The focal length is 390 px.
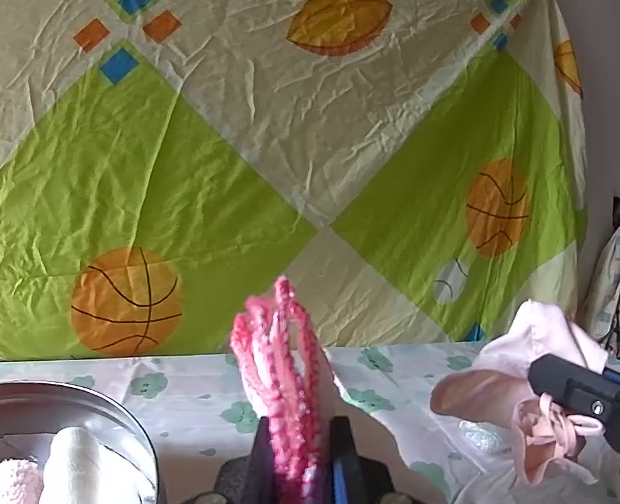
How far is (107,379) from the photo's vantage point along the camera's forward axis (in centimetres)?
40.2

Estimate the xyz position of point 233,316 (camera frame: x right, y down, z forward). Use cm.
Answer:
(-9.9, 8.2, 49.1)

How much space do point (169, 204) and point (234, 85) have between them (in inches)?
6.43

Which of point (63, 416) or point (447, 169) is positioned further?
point (447, 169)

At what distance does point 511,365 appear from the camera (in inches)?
6.02

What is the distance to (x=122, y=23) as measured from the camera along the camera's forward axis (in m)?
0.388

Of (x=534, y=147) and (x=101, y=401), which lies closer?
(x=101, y=401)

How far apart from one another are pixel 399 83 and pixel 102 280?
18.10 inches

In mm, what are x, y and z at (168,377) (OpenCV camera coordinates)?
(-168, 143, 423)

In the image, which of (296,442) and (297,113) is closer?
(296,442)

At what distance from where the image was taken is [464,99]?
20.63 inches

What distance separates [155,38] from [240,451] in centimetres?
46.6

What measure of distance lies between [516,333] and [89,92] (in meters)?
0.484

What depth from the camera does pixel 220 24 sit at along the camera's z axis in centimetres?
42.3

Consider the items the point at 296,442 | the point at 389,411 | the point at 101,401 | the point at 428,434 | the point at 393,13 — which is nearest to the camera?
the point at 296,442

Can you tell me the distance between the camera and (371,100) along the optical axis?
48.8cm

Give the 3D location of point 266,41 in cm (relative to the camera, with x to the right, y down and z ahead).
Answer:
(-5.2, -26.9, 44.1)

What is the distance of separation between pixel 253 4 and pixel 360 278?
402 millimetres

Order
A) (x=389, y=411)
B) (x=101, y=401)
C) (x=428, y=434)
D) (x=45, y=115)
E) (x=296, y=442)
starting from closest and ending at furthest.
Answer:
(x=296, y=442)
(x=101, y=401)
(x=428, y=434)
(x=389, y=411)
(x=45, y=115)

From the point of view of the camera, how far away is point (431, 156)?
527 mm

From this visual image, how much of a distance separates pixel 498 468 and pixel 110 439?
0.997ft

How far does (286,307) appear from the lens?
118 mm

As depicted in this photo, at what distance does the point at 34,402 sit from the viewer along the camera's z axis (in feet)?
0.767
